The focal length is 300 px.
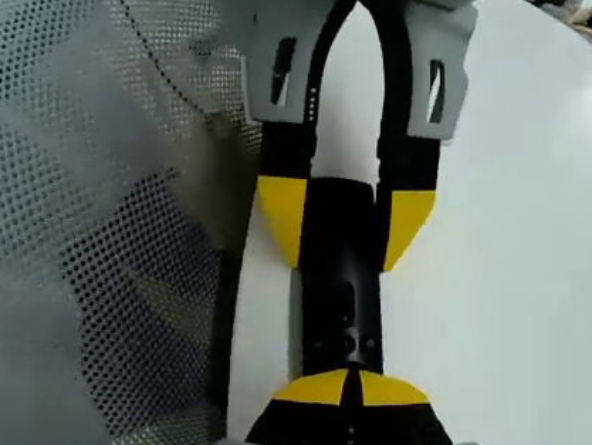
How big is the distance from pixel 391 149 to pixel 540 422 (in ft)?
0.65

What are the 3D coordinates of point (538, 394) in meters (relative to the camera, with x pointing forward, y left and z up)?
(0.120, -0.148, -0.112)

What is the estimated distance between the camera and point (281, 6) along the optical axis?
94mm

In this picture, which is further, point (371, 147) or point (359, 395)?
point (371, 147)

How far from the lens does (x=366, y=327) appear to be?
0.419 ft

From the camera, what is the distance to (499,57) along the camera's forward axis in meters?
0.25

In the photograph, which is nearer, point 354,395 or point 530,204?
point 354,395

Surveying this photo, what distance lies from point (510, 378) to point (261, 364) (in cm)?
14.4

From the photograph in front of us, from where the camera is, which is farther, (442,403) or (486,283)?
(486,283)

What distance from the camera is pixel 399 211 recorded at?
0.12m

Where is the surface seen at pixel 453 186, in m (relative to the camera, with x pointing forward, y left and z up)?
(0.176, -0.102, 0.024)

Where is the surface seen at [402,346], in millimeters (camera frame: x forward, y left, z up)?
(138, -53, -64)

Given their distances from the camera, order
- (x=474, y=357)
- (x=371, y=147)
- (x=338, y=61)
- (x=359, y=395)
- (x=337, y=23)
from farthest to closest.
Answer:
(x=338, y=61) → (x=371, y=147) → (x=474, y=357) → (x=337, y=23) → (x=359, y=395)

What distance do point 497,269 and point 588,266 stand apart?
10.8cm

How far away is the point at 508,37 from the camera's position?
0.28 meters

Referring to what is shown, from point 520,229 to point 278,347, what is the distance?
0.17 metres

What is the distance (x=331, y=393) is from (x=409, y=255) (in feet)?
0.32

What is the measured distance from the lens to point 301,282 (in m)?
0.15

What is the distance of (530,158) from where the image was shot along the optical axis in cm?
19.1

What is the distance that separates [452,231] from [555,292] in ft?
0.32

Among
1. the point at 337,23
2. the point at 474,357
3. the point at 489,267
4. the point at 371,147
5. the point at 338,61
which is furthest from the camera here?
the point at 338,61

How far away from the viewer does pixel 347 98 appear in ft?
0.66

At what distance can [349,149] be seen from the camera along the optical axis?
0.604ft
